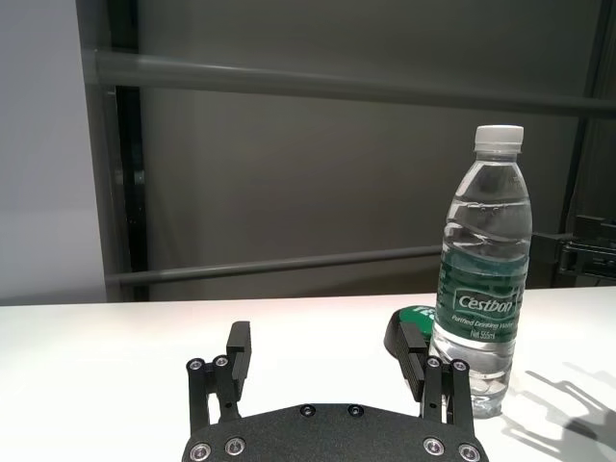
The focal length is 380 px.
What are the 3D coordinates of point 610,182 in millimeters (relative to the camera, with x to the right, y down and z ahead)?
(1038, -163, 1267)

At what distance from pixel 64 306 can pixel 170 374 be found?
0.696 feet

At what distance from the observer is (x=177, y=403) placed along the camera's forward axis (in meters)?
0.308

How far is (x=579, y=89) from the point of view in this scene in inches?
44.36

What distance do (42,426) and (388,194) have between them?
893mm

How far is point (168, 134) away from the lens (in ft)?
2.707

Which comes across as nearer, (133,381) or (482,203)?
(482,203)

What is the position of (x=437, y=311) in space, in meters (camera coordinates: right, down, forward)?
(0.110, 0.067, 0.311)

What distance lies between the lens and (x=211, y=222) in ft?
2.958

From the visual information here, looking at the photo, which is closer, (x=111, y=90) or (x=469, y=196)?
(x=469, y=196)

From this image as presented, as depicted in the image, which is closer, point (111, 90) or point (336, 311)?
point (336, 311)

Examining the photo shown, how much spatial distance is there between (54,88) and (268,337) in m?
0.375

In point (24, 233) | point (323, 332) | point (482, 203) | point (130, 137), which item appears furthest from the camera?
point (130, 137)

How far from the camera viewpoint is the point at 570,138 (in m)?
1.169

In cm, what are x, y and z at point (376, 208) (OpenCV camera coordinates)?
(19.6, -6.0, 102.7)

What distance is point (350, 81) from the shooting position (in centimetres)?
68.6

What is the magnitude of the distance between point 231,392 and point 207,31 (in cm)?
84.8

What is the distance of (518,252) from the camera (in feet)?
0.887

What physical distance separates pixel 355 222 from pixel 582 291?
0.544 m

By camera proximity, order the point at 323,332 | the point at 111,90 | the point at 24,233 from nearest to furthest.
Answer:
the point at 323,332 → the point at 24,233 → the point at 111,90

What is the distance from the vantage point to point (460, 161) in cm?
106.8

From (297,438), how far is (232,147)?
0.828 m

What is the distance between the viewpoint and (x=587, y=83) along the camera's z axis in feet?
3.705
